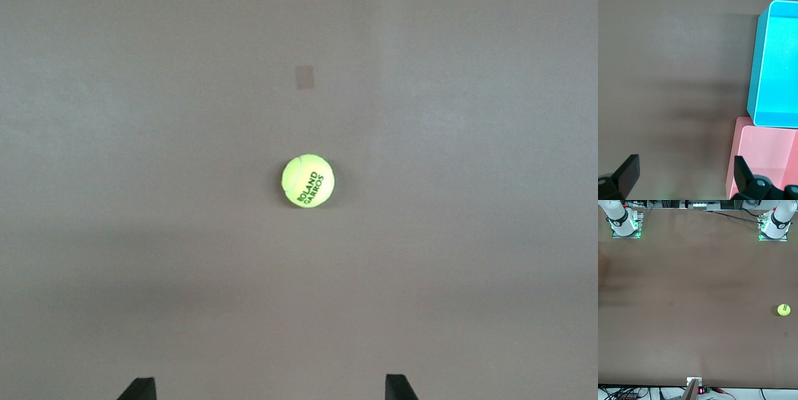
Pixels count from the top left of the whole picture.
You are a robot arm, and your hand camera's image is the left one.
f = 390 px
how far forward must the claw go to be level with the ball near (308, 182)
Approx. 0.329 meters.
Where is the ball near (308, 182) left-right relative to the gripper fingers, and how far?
Estimate: 0.023 meters right.
